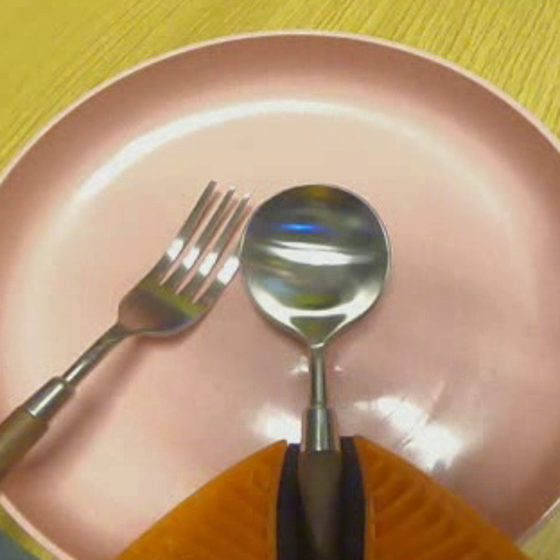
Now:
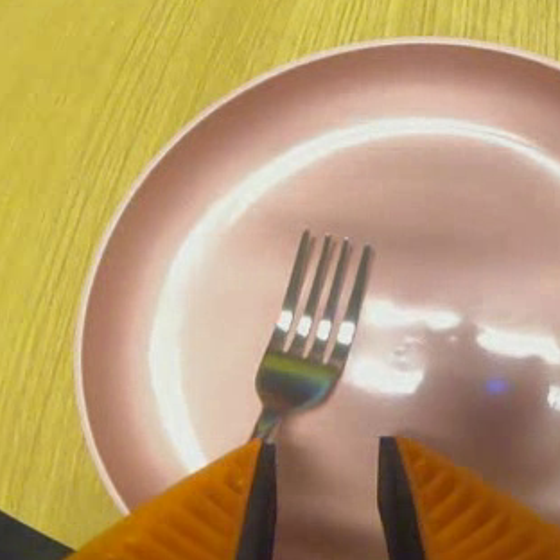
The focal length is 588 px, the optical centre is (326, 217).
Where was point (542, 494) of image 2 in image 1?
hidden
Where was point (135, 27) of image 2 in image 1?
out of view
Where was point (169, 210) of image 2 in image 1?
[103, 135]
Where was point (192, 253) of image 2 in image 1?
[108, 179]
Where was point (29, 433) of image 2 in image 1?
out of view
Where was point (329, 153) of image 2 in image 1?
[261, 123]
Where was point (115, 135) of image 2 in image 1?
[88, 73]
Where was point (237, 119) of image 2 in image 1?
[192, 72]
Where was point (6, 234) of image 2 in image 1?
out of view
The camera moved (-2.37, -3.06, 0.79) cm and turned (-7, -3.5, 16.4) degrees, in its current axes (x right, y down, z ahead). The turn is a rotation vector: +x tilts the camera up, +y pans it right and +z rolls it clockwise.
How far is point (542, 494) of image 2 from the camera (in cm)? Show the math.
Same point in image 1: hidden, so can't triangulate
Estimated depth ~ 14.0 cm
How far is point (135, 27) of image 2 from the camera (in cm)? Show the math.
Same point in image 1: out of view, so can't triangulate
Estimated depth ~ 23.4 cm
